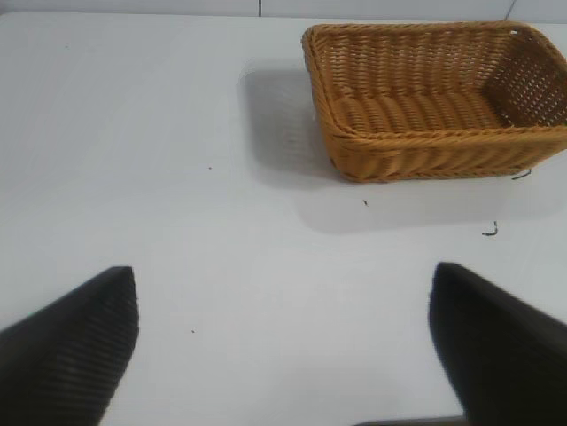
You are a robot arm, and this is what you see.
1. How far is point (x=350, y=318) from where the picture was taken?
Roughly 38.9 cm.
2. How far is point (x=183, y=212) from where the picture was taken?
Roughly 44.5 cm.
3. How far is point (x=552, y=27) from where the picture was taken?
Roughly 71.4 cm.
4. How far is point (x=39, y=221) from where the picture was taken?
Roughly 43.0 cm.
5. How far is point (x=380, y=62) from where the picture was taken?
Roughly 53.6 cm.
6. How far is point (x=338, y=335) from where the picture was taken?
Roughly 37.9 cm.
